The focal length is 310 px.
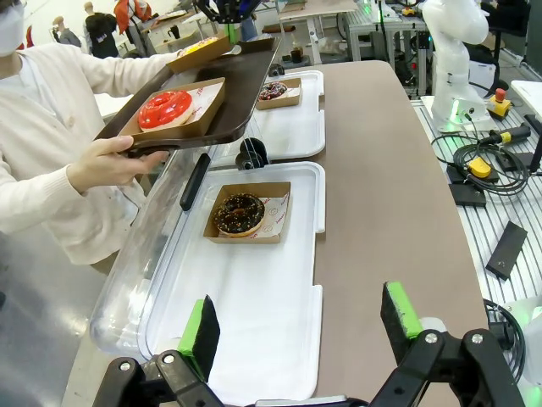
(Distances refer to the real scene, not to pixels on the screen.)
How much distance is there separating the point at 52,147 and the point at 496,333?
3.088ft

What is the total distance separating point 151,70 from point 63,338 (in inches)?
66.66

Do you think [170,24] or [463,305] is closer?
[463,305]

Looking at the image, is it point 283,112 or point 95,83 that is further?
point 283,112

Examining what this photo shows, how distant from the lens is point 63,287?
5.707 feet

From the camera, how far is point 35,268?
1.93m

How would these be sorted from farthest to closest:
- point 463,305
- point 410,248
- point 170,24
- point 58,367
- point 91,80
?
point 170,24
point 58,367
point 91,80
point 410,248
point 463,305

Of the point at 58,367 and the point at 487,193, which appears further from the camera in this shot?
the point at 58,367

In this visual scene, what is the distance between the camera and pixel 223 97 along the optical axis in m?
0.45

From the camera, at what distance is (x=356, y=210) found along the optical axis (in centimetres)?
53.2

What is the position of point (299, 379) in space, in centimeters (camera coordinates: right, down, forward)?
(3.6, 21.6, 34.5)

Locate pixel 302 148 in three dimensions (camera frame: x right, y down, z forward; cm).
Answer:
(7.1, -13.0, 66.8)

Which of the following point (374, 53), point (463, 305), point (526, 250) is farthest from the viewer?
point (374, 53)

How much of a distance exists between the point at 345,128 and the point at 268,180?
0.25m

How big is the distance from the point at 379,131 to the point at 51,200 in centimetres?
68.1

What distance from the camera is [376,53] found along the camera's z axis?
287.8 cm

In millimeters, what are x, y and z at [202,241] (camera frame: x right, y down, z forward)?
(-125, 62, 556)

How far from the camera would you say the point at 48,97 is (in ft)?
1.65

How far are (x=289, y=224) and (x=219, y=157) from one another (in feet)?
0.89

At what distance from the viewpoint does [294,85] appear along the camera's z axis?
2.953ft

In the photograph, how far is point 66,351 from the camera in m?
1.39

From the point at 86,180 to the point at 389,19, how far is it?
2.36 metres

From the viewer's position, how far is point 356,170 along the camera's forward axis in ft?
1.98
